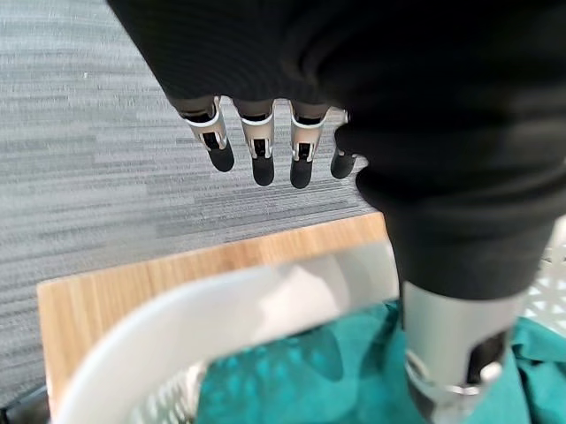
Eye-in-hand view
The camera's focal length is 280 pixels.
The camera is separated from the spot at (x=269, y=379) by 13.8 centimetres.
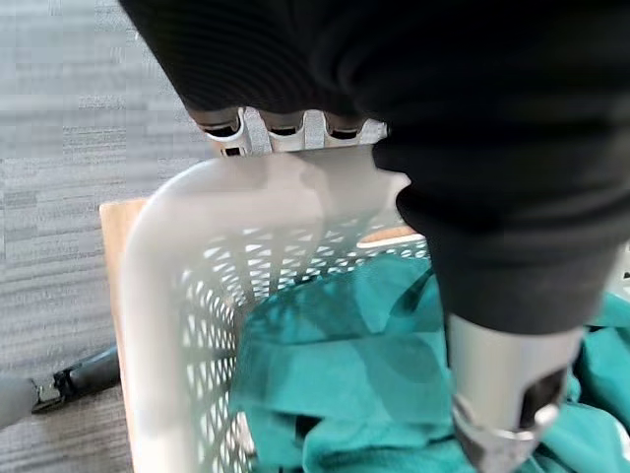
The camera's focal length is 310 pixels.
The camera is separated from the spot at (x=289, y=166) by 9.2 centimetres.
